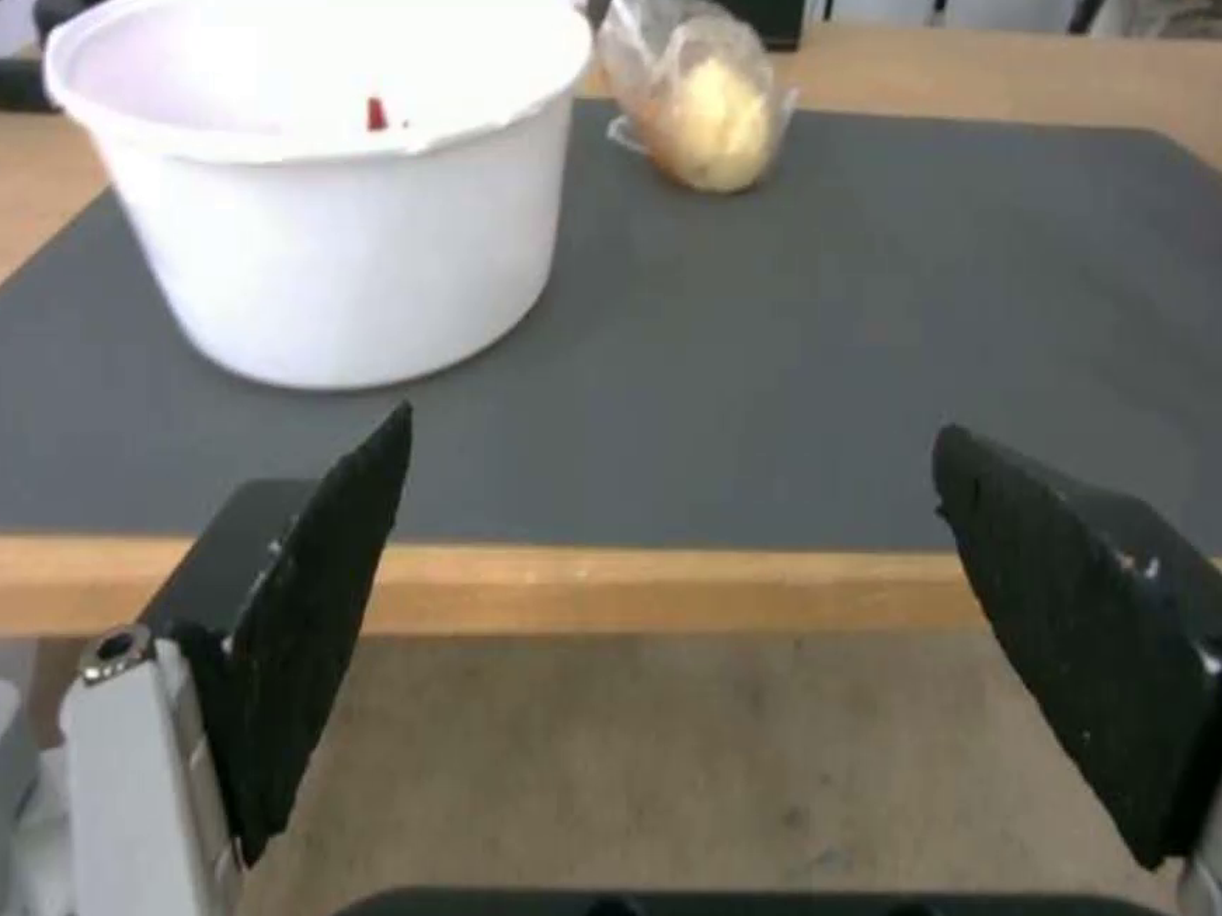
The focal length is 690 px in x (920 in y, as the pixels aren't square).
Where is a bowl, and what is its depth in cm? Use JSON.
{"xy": [313, 180], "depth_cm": 23.6}
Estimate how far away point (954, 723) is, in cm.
111.0
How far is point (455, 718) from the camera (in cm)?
109.5
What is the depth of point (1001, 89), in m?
0.646
